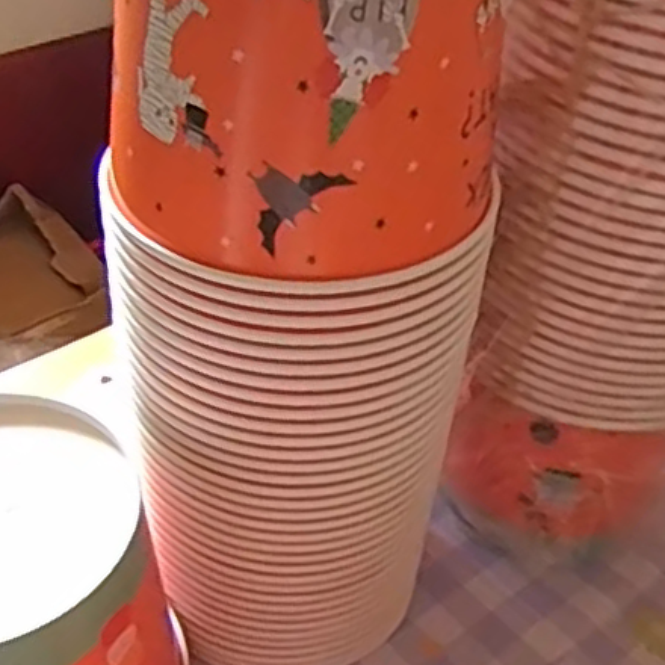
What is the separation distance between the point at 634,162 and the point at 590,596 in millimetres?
283

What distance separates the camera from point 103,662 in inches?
13.77

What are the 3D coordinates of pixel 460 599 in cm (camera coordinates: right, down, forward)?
(7.3, 15.5, 54.5)

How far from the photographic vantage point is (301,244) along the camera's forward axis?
32.4 cm

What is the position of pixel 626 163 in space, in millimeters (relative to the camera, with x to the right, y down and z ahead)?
(115, -66, 377)

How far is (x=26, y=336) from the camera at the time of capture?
926 millimetres

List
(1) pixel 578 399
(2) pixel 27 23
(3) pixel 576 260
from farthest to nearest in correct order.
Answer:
1. (2) pixel 27 23
2. (1) pixel 578 399
3. (3) pixel 576 260

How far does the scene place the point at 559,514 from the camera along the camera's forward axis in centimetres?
52.7

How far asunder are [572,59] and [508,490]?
0.250 m

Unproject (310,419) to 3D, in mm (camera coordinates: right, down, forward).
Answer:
(-11, 41, 438)

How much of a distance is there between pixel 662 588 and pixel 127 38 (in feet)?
1.434

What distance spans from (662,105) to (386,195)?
11.7 centimetres

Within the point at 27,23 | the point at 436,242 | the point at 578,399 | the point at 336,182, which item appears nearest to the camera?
the point at 336,182

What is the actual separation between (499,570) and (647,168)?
278mm

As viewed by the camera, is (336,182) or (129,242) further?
(129,242)

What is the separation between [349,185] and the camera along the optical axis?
0.316m

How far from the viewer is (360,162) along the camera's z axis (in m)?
0.311

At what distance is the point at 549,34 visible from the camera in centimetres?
37.8

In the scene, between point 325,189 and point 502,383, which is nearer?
point 325,189

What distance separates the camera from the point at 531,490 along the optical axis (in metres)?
0.521

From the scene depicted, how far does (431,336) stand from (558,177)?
8.9 centimetres

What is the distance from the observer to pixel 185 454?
419mm
